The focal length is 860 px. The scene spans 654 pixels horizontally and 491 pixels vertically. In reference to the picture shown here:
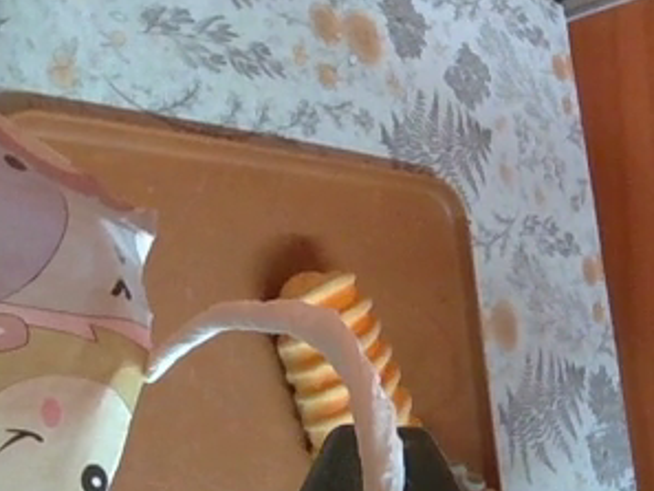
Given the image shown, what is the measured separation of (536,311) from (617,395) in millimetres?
158

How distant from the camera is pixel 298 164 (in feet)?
1.692

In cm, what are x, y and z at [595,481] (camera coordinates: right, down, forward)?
(23.1, 20.1, 74.7)

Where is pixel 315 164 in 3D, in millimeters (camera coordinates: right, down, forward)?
(-6, -50, 525)

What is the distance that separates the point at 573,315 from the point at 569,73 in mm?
255

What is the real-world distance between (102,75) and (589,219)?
54.6 cm

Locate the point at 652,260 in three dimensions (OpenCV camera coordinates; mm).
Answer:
(327, 15, 853)

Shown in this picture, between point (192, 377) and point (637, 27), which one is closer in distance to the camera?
point (192, 377)

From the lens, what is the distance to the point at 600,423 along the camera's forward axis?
77.3 centimetres

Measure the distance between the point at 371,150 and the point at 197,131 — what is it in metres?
0.154

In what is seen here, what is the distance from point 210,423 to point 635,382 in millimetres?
555

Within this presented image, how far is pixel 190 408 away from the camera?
43.2 cm

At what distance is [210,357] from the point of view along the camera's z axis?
1.466ft

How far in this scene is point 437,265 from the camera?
0.613 metres

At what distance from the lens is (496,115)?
0.725 metres

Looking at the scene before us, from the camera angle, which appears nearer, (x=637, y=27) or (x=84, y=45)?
(x=84, y=45)

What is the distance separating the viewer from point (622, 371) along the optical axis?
865 millimetres

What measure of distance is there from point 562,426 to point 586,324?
111 millimetres

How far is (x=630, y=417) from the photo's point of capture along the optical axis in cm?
85.8

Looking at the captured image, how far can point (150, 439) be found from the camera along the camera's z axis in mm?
412

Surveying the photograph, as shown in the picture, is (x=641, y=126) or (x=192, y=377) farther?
(x=641, y=126)
